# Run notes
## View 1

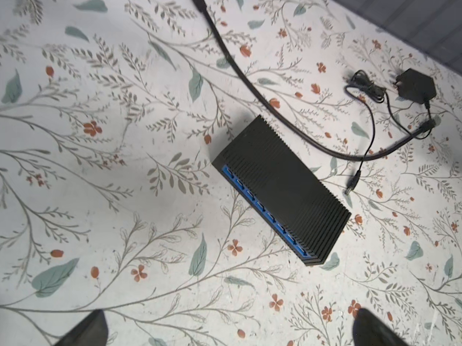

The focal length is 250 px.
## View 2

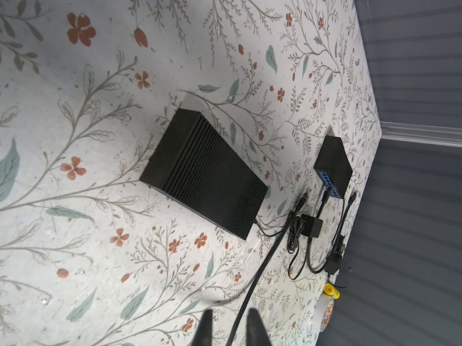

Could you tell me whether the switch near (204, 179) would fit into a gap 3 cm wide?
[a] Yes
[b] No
b
